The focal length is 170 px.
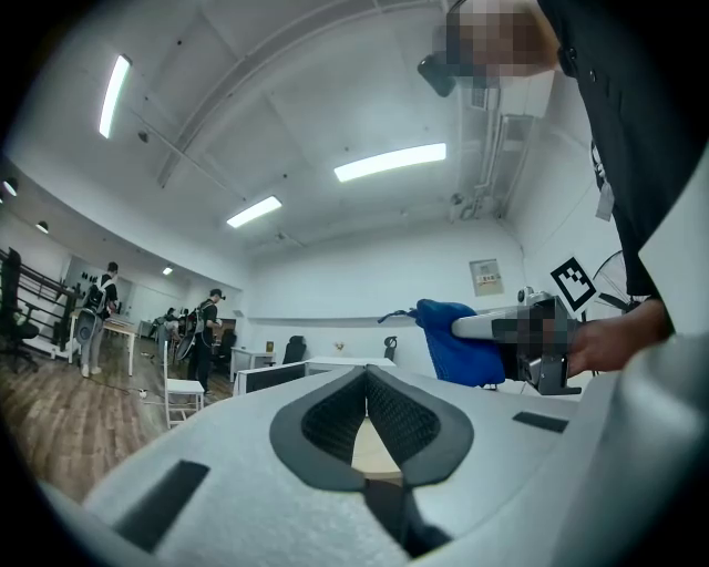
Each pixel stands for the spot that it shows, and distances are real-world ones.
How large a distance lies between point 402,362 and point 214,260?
13.635 ft

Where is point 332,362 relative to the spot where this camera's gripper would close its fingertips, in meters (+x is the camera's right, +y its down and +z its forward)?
(-0.130, 0.325, 0.639)

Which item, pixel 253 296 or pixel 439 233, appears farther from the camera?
pixel 253 296

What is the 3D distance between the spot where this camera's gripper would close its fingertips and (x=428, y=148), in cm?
201.4

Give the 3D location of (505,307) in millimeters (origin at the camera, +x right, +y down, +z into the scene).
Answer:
(2098, 342, 1927)

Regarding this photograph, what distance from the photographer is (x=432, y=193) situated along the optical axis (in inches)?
91.28

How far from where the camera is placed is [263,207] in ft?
6.940

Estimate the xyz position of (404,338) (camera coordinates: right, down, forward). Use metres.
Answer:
(0.682, 0.810, 2.352)

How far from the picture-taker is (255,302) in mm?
3600

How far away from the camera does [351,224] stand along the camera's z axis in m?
2.893

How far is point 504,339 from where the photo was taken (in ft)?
0.495

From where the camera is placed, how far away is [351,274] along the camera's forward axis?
2.922 metres

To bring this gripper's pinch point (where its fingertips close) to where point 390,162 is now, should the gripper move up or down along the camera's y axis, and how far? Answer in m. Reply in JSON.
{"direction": "up", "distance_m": 1.351}

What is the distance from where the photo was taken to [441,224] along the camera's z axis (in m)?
2.632

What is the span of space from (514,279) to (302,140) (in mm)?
3577

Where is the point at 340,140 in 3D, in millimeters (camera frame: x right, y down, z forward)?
(-233, -1869, 1780)

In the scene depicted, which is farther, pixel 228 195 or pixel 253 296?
pixel 253 296

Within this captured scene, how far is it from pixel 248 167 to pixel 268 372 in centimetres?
300.8

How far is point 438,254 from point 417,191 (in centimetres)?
105.0

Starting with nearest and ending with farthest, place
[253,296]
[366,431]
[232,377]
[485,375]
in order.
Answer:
[485,375] → [366,431] → [232,377] → [253,296]

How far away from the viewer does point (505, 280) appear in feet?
6.618

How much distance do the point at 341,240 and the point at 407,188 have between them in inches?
60.46

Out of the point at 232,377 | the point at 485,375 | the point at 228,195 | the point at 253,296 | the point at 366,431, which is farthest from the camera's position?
the point at 253,296

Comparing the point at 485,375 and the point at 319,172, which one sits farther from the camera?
the point at 319,172

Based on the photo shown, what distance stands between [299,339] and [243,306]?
194.8 cm

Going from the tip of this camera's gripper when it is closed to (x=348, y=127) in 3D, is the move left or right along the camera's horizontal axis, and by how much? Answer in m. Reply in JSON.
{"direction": "left", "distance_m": 0.134}

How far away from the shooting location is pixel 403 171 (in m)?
2.084
